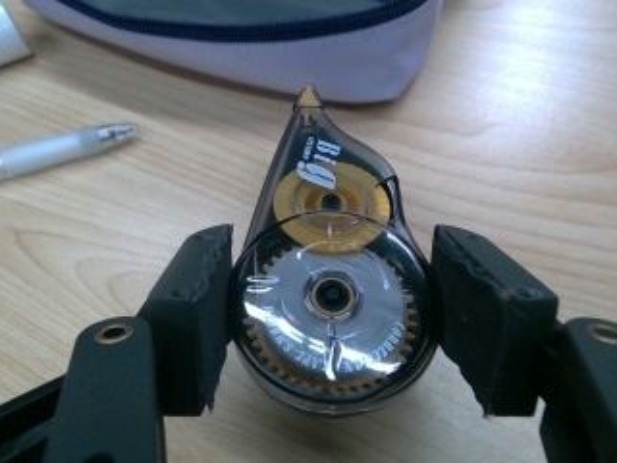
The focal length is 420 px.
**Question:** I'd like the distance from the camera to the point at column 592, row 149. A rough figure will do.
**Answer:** ~17 centimetres

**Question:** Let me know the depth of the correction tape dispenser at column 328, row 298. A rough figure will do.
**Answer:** ~9 centimetres

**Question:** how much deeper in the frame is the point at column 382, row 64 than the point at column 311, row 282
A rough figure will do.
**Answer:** ~8 centimetres

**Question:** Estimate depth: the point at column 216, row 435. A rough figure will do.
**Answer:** ~12 centimetres

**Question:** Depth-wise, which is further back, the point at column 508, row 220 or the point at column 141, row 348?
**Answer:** the point at column 508, row 220

